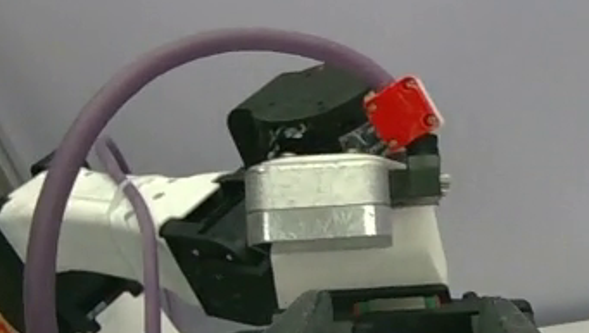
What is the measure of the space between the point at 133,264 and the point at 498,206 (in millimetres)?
443

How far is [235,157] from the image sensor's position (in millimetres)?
766

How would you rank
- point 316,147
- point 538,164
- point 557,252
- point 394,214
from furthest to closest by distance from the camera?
1. point 557,252
2. point 538,164
3. point 316,147
4. point 394,214

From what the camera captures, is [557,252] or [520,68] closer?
[520,68]

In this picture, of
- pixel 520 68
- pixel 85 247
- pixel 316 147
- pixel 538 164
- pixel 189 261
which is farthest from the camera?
pixel 538 164

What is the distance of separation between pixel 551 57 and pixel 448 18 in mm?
107

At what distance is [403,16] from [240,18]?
0.15 m

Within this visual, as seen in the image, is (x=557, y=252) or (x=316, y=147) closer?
(x=316, y=147)

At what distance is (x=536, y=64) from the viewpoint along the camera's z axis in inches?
27.26

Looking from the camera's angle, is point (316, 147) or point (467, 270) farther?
point (467, 270)

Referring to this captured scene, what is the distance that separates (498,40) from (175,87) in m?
0.30

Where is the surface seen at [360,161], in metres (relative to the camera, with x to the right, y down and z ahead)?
(0.020, -0.001, 0.220)

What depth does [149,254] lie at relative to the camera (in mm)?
427

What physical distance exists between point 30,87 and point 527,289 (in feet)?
1.84

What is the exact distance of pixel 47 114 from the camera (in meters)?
0.77

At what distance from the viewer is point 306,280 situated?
0.26m

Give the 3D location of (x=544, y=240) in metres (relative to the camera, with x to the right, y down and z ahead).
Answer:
(0.277, 0.082, 0.797)

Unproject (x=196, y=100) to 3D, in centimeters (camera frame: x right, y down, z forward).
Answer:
(-8.9, -6.1, 73.9)

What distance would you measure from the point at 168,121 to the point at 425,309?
1.770ft

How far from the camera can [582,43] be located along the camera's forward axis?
677 mm

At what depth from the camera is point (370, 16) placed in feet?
2.25

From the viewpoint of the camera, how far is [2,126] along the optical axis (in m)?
0.79

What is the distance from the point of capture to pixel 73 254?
20.06 inches
